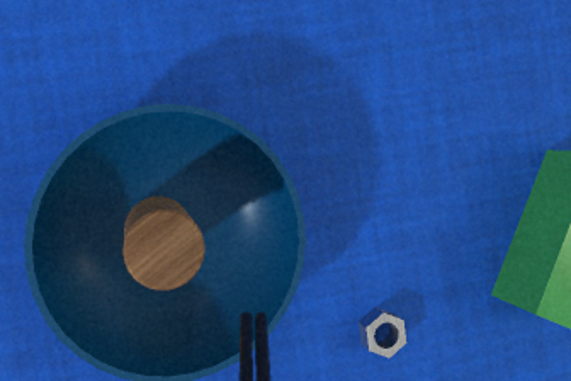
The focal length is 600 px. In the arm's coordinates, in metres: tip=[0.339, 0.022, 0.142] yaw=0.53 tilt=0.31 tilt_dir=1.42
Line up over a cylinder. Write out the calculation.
Cylinder: pixel (162, 244)
Spot straight below the gripper: (202, 262)
Error right in the picture ≈ -0.021 m
Error up in the picture ≈ 0.019 m
Picture right, in the arm's axes = (cos(yaw), sin(yaw)) = (cos(0.53), sin(0.53)) = (0.863, 0.506)
Picture up, in the arm's axes = (-sin(yaw), cos(yaw)) = (-0.506, 0.863)
Move = error right × picture right + error up × picture up = -0.021 × (0.863, 0.506) + 0.019 × (-0.506, 0.863) = (-0.028, 0.006) m
New position = tip + move = (0.339, 0.022) + (-0.028, 0.006) = (0.311, 0.028) m
Length of the move = √((-0.028)² + 0.006²) = 0.029 m
Lined up to begin with (within 0.02 m)? 0.029 ≥ 0.02, so no
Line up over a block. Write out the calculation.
Block: pixel (570, 237)
Spot straight below the gripper: (202, 262)
Error right in the picture ≈ 0.166 m
Error up in the picture ≈ 0.010 m
Picture right, in the arm's axes = (cos(yaw), sin(yaw)) = (cos(0.53), sin(0.53)) = (0.863, 0.506)
Picture up, in the arm's axes = (-sin(yaw), cos(yaw)) = (-0.506, 0.863)
Move = error right × picture right + error up × picture up = 0.166 × (0.863, 0.506) + 0.010 × (-0.506, 0.863) = (0.138, 0.093) m
New position = tip + move = (0.339, 0.022) + (0.138, 0.093) = (0.477, 0.115) m
Length of the move = √(0.138² + 0.093²) = 0.166 m
Lined up to begin with (within 0.02 m)? 0.166 ≥ 0.02, so no
